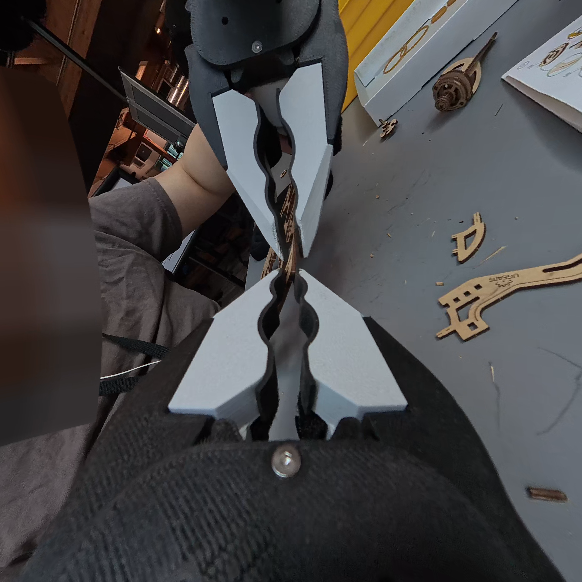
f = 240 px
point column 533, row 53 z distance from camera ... 7.2 inches.
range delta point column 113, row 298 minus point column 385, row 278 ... 5.3 inches.
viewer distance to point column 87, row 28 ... 136.4 inches.
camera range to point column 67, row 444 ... 9.2 inches.
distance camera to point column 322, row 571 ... 1.5 inches.
